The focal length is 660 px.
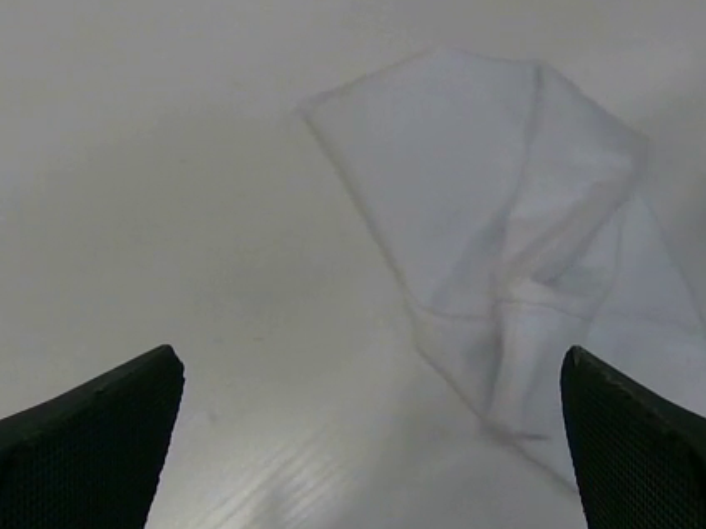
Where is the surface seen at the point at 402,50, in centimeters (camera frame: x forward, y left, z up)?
(46.0, -3.5, 15.0)

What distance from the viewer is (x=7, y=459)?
3.39 inches

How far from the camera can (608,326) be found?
15.40 inches

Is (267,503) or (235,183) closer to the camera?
(267,503)

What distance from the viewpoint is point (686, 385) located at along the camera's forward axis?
379 millimetres

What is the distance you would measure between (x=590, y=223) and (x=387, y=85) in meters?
0.165

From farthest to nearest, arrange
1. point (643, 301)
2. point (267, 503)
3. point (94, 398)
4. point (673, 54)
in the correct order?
point (673, 54) → point (643, 301) → point (267, 503) → point (94, 398)

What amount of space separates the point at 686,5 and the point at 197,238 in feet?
1.324

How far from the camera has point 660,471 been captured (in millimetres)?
89

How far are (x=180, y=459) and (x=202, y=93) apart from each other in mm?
235

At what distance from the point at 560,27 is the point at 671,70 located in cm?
8.7

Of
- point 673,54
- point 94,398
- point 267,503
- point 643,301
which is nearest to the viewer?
point 94,398

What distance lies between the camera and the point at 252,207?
412 millimetres

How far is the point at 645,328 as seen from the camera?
39.1cm

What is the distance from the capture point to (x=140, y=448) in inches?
4.99

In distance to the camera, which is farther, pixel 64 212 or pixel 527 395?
pixel 64 212

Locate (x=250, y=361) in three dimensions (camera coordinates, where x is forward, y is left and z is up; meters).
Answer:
(0.377, 0.058, -0.056)

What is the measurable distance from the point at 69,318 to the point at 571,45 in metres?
0.383

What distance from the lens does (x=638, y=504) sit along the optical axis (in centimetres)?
9.7

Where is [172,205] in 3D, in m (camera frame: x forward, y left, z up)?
(0.411, 0.111, 0.036)

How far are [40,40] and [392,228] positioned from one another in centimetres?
26.9

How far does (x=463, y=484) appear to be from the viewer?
355 mm

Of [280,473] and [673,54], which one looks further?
[673,54]
